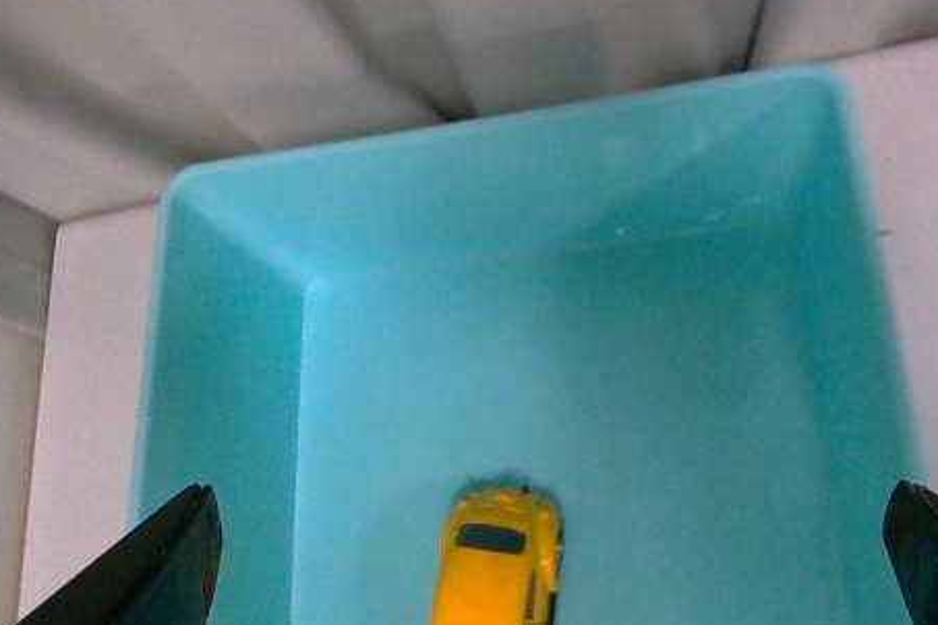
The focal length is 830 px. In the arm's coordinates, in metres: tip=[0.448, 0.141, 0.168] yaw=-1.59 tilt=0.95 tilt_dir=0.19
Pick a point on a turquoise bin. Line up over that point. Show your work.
Turquoise bin: pixel (616, 305)
Where the gripper would land: (649, 610)
Error right in the image ≈ -0.005 m
Error up in the image ≈ 0.124 m
Image right, in the arm's axes = (cos(yaw), sin(yaw)) = (cos(-1.59), sin(-1.59)) = (-0.019, -1.000)
Image up, in the arm's axes = (-sin(yaw), cos(yaw)) = (1.000, -0.019)
Move = error right · image right + error up · image up = -0.005 · (-0.019, -1.000) + 0.124 · (1.000, -0.019) = (0.124, 0.003) m
New position = tip + move = (0.448, 0.141) + (0.124, 0.003) = (0.572, 0.144) m
Distance to move = √(0.124² + 0.003²) = 0.124 m
Lined up to begin with (within 0.02 m)? 0.124 ≥ 0.02, so no
